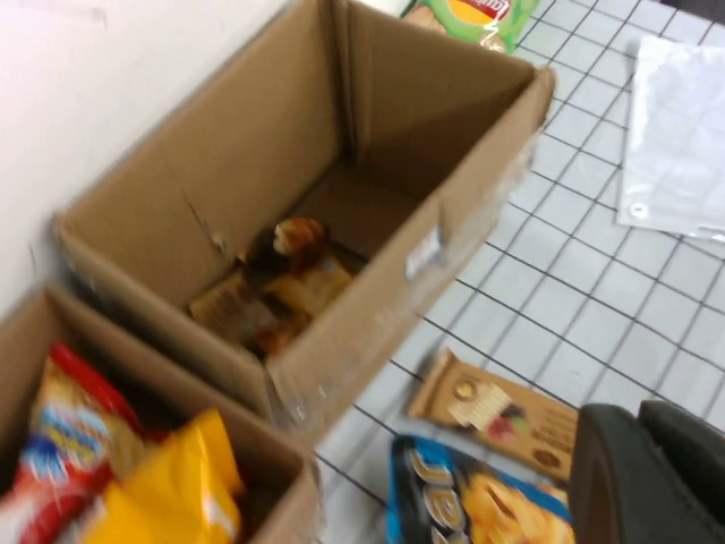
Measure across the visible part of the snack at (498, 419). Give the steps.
Physical span ≈ 5.3 cm
Edges: (487, 445), (514, 384)
Apparent span = √((514 - 487)² + (445 - 384)²) = 67 px
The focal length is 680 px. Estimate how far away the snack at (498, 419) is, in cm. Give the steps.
Distance = focal length · physical span / apparent span = 680 · 5.3 / 67 = 53.8 cm
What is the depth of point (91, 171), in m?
0.45
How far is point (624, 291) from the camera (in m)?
0.60
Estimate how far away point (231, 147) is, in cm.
54.5
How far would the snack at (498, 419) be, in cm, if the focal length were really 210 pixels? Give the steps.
Distance = focal length · physical span / apparent span = 210 · 5.3 / 67 = 16.6 cm
